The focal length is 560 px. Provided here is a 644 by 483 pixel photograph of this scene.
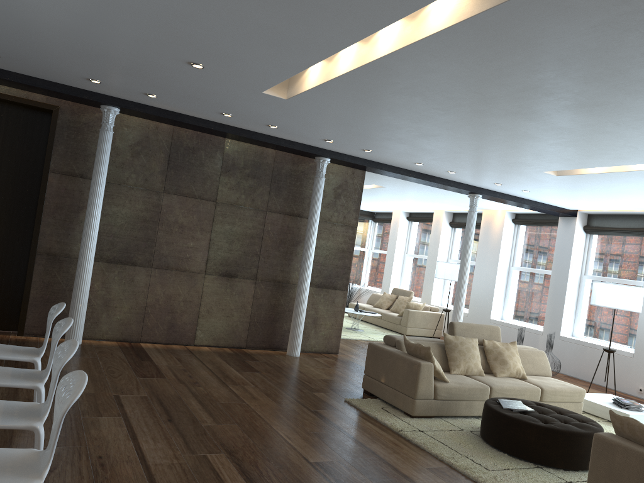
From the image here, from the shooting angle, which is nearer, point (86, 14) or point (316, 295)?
point (86, 14)

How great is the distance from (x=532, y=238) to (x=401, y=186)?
3.27 meters

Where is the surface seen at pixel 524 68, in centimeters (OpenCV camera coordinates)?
(140, -119, 386)

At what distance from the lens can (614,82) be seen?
12.7ft

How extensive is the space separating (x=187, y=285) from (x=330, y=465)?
13.4 ft

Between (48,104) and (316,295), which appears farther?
(316,295)

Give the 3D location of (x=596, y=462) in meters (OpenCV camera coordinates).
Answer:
(1.87, 1.50, 3.79)

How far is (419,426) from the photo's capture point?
5.35m

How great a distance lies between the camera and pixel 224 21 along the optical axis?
3811mm

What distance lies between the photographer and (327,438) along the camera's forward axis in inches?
184

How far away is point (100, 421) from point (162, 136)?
13.5 ft

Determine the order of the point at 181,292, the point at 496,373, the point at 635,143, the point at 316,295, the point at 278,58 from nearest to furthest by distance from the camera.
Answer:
the point at 278,58, the point at 635,143, the point at 496,373, the point at 181,292, the point at 316,295

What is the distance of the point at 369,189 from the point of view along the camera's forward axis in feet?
38.6

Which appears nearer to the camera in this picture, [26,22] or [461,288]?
[26,22]

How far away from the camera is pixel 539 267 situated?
449 inches

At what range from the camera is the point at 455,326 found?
22.1 feet

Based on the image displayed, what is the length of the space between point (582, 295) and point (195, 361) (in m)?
7.37

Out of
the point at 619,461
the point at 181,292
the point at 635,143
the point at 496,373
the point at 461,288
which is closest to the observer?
the point at 619,461

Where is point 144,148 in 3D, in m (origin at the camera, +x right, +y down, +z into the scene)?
(-2.30, -1.20, 7.23)

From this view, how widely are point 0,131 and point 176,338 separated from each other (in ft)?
11.0

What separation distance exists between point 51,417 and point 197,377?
197 centimetres

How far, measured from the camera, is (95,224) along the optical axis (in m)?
6.74

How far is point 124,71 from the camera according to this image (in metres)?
5.46
